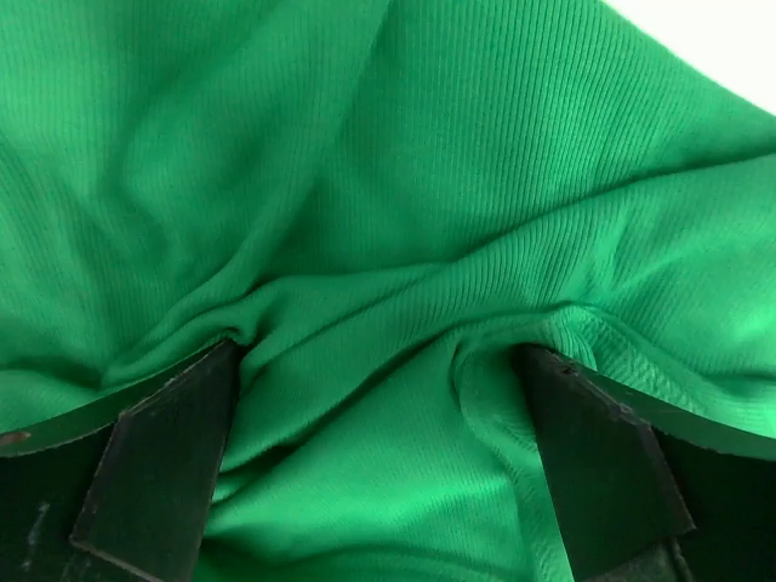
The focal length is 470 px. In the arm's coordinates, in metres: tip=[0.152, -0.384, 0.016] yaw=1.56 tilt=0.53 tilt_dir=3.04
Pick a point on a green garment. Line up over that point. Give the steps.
Green garment: pixel (383, 193)
Where the gripper would land: (383, 356)
Error right in the image ~ -0.001 m
Error up in the image ~ 0.052 m
Image right, in the arm's axes = (cos(yaw), sin(yaw)) = (cos(1.56), sin(1.56)) = (0.011, 1.000)
Image up, in the arm's axes = (-sin(yaw), cos(yaw)) = (-1.000, 0.011)
Move = error right * image right + error up * image up = -0.001 * (0.011, 1.000) + 0.052 * (-1.000, 0.011) = (-0.052, 0.000) m
New position = tip + move = (0.152, -0.384) + (-0.052, 0.000) = (0.100, -0.384) m
Distance to move = sqrt((-0.052)**2 + 0.000**2) = 0.052 m
Lined up before the move (within 0.02 m)? 0.052 >= 0.02, so no
